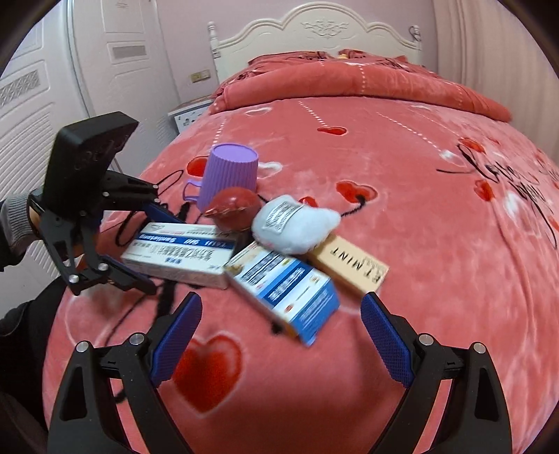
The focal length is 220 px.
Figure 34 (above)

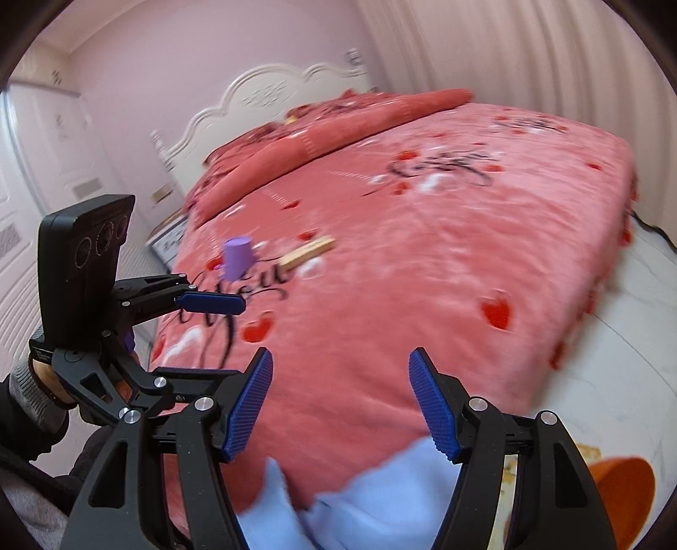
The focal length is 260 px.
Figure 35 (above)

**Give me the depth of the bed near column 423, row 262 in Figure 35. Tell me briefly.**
Somewhere near 330mm.

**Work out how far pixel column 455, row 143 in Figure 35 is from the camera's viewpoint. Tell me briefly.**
Maybe 647mm.

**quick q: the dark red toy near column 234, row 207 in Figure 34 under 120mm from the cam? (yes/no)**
No

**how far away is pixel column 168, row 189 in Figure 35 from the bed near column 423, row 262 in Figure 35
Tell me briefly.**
2134mm or so.

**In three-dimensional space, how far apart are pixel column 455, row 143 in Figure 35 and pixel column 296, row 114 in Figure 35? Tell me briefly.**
About 1591mm, straight-line.

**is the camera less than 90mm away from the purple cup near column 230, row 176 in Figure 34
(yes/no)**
No

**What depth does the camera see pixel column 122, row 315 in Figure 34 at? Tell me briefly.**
Approximately 147mm.

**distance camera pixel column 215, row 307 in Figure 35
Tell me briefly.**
Somewhere near 198mm.

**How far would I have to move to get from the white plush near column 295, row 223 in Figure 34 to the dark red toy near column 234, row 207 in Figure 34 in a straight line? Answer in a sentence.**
The distance is about 48mm.

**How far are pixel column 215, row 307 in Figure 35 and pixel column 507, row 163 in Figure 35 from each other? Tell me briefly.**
Roughly 646mm in a straight line.

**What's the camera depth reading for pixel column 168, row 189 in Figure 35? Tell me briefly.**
1676mm, roughly.

